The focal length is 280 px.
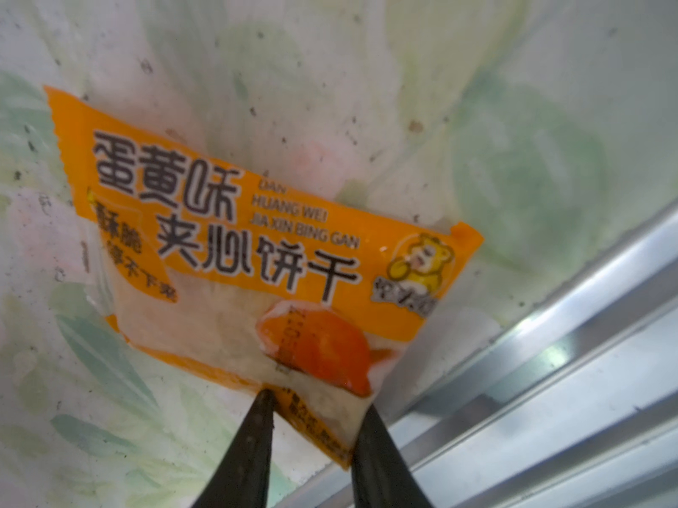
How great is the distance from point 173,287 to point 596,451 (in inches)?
5.03

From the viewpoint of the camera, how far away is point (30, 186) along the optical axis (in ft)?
0.286

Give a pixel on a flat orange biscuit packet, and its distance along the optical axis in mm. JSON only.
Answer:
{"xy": [268, 246], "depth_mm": 71}

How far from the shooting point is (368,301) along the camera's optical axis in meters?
0.073

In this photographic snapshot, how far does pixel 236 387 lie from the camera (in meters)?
0.094

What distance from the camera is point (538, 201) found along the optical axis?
7.1cm

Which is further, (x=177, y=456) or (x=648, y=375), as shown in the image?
(x=177, y=456)

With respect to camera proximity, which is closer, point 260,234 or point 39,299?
point 260,234

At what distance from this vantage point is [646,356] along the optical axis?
7.9 cm

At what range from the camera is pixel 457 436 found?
0.096 meters

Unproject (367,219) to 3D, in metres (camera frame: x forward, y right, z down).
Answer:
(0.070, 0.006, -0.008)

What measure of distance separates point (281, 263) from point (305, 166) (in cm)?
2.5

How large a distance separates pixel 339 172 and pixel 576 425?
0.094 m

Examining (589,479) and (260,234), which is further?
(589,479)

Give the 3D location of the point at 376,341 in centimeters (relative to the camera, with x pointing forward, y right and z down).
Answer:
(7.6, 0.9, 2.1)

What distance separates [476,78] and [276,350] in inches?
3.13

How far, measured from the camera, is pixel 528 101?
64 mm

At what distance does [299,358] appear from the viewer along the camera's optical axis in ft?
0.261
